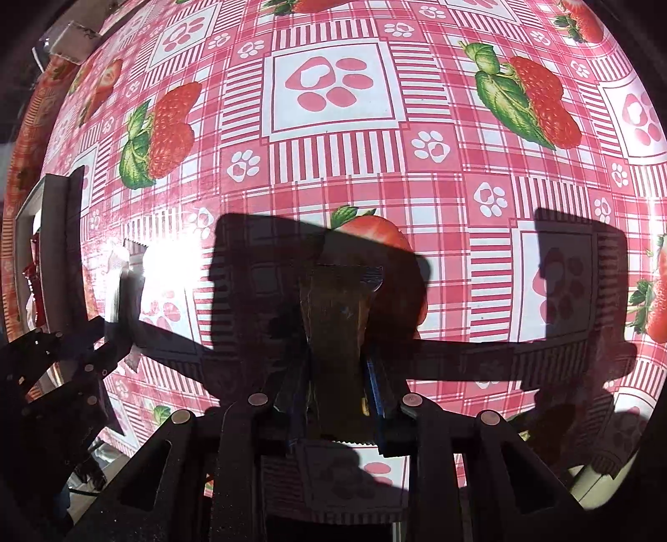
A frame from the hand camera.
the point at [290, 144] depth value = 127 mm
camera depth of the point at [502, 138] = 112 mm
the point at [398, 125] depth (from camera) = 119 mm
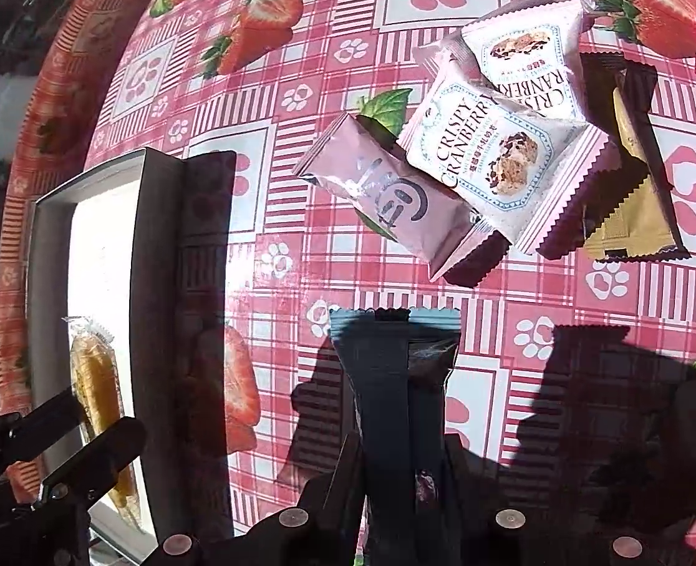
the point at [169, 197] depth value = 295 mm
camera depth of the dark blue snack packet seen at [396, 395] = 97 mm
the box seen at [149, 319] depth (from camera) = 276 mm
